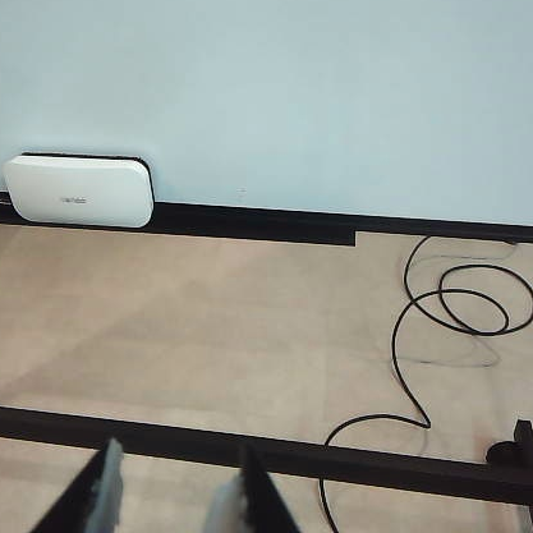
How far should you strafe to line up with the whiteboard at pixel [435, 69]?
a. left: 14.3 cm
b. right: 14.3 cm
b
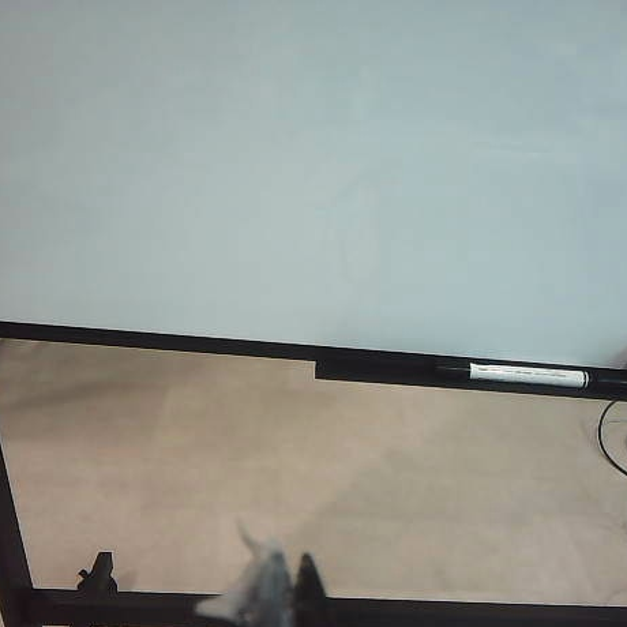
How far should you strafe to line up with the whiteboard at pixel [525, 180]?
a. right: 14.5 cm
b. left: 14.5 cm
a
